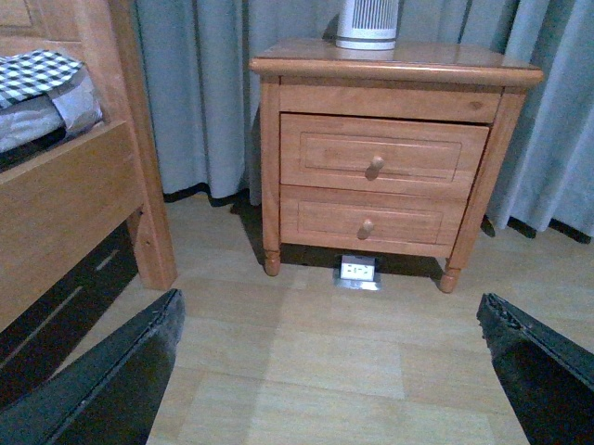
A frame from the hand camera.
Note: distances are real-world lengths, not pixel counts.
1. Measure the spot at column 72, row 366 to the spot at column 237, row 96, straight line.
Roughly 102.4 cm.
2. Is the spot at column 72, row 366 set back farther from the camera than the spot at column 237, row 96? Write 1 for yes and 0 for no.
0
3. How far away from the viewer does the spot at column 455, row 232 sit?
Roughly 77.0 cm.
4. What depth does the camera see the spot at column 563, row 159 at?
Roughly 92.3 cm.
